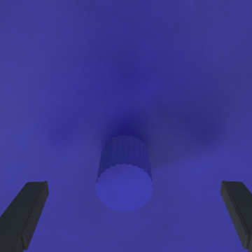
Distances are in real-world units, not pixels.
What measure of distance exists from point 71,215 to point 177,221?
55 mm

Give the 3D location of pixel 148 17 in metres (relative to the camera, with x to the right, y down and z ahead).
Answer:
(0.009, -0.043, 0.128)

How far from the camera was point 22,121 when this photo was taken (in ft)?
0.482

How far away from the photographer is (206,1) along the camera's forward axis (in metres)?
0.126

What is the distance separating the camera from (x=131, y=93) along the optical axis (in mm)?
141

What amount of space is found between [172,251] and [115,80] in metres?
0.102

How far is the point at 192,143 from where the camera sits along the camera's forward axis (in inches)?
5.95

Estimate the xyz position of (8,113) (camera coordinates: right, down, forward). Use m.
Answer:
(-0.052, -0.006, 0.145)

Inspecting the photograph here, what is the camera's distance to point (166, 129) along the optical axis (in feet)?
0.486

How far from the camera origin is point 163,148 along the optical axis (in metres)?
0.152

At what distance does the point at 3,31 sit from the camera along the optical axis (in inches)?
5.16

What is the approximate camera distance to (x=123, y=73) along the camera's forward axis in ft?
0.452
